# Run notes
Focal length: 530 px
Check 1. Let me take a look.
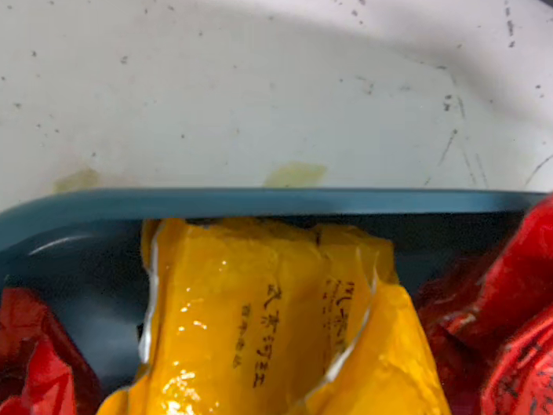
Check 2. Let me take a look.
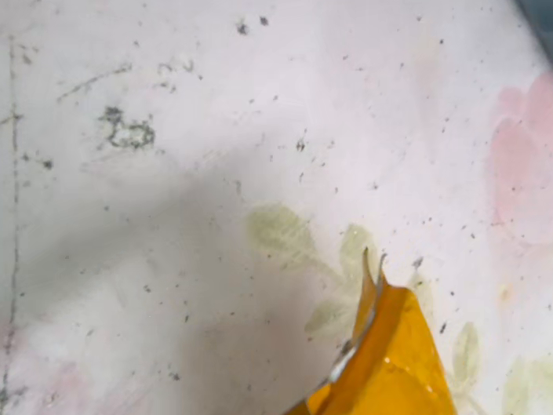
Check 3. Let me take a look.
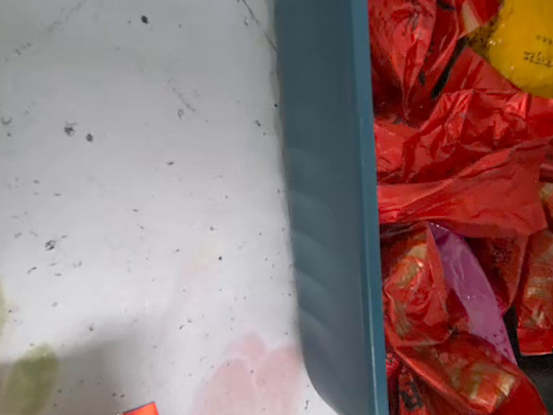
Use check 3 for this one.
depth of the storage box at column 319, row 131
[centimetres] Maybe 17cm.
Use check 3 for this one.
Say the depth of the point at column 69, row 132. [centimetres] Estimated at 17cm.
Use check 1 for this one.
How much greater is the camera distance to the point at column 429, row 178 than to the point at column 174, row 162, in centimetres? by 4cm
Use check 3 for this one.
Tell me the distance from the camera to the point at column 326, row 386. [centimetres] About 21cm from the camera.
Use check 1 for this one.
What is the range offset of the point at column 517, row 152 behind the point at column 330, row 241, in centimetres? It's 7cm deeper.
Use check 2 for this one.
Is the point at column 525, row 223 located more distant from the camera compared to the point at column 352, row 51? yes
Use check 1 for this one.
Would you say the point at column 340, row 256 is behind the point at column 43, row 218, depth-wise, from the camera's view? yes
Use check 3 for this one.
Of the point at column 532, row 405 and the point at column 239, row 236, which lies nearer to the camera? Going with the point at column 532, row 405.
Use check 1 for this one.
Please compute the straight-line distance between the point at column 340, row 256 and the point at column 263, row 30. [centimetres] That's roughly 8cm.
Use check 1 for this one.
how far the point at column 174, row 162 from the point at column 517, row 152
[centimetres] I get 16cm.
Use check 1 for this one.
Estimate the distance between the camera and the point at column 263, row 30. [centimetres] The camera is 19cm from the point at column 263, row 30.
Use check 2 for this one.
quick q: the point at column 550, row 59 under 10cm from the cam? no
